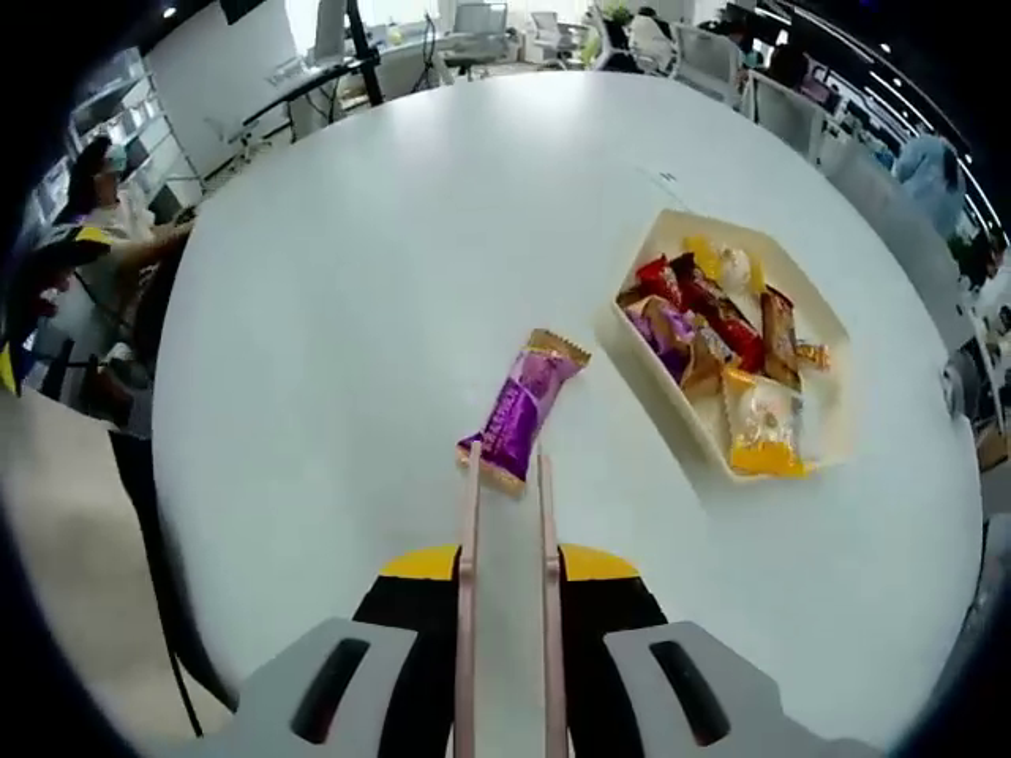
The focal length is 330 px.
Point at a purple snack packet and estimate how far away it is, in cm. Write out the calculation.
Position in the image: (548, 359)
Endpoints: (486, 473), (564, 340)
Apparent size = √((564 − 486)² + (473 − 340)²) = 154 px
Real size ≈ 8.2 cm
Depth = focal length × real size ÷ apparent size = 330 × 8.2 ÷ 154 = 17.6 cm
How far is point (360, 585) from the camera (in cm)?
14.4
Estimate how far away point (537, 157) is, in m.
0.287
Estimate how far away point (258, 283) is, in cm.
23.2
